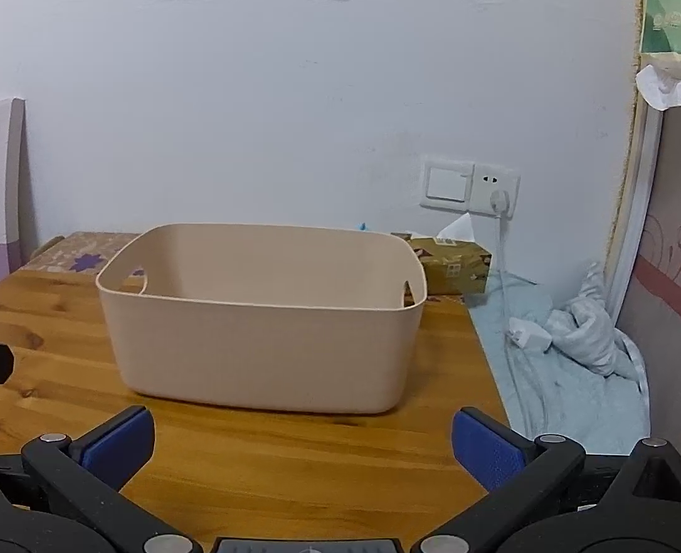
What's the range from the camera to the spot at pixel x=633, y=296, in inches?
29.7
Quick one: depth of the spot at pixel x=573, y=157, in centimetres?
75.5
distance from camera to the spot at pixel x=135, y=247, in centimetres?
46.9
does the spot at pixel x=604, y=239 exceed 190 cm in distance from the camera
No.
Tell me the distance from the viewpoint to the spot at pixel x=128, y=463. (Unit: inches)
3.9
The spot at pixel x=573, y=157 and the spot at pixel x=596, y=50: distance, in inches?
8.2
